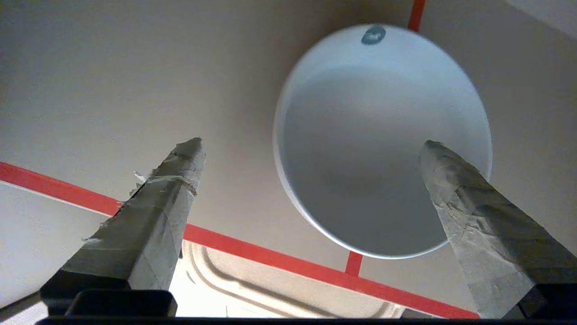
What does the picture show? Two tape-wrapped gripper fingers reach over a pale surface marked with red lines, where an empty white round container sits near a partly visible beige tray-like object.
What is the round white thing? It is an empty bowl or similar open container.
Tell me how far it is between the dish at (383, 149) and point (309, 117). Measure in centimetres. Return JSON. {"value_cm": 5.0}
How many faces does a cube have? Six faces
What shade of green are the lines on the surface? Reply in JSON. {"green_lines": false, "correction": "The lines are red, not green."}
